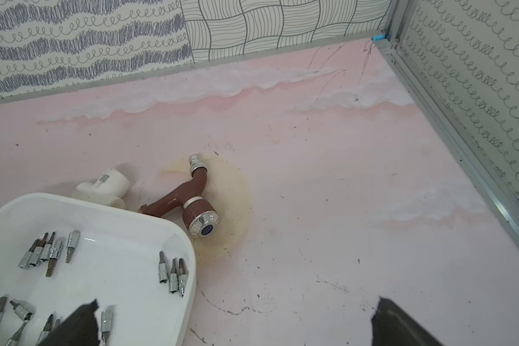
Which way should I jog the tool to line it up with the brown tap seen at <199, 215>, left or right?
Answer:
Left, judging by the image.
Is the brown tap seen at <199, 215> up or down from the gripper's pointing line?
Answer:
Move down.
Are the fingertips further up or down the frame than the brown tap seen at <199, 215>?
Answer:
In the frame, the fingertips appear further down.
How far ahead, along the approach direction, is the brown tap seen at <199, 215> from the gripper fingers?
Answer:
19.9 centimeters more.
